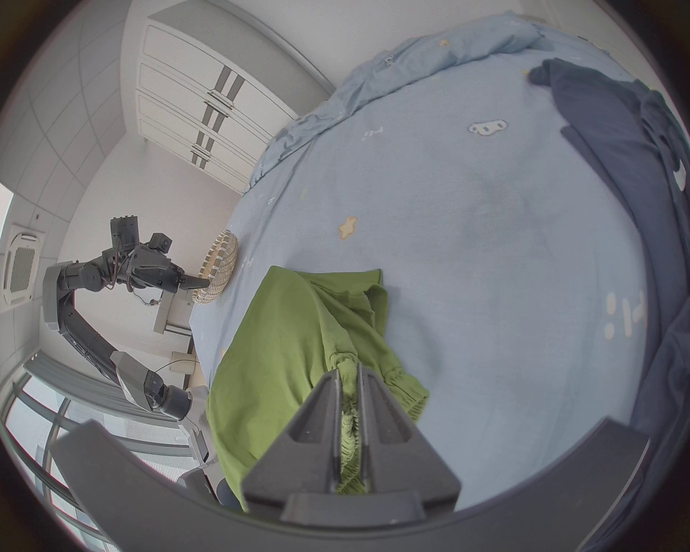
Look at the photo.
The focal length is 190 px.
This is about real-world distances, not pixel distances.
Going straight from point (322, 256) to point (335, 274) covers 54 millimetres.
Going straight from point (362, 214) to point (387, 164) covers 98 millimetres.
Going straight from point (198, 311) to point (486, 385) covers 1147 millimetres.
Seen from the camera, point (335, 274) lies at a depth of 229 millimetres.
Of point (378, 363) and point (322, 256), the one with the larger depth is point (322, 256).
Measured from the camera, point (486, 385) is 98 millimetres away.
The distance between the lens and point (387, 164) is 257 millimetres.
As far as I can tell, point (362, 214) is 248 millimetres from the camera.
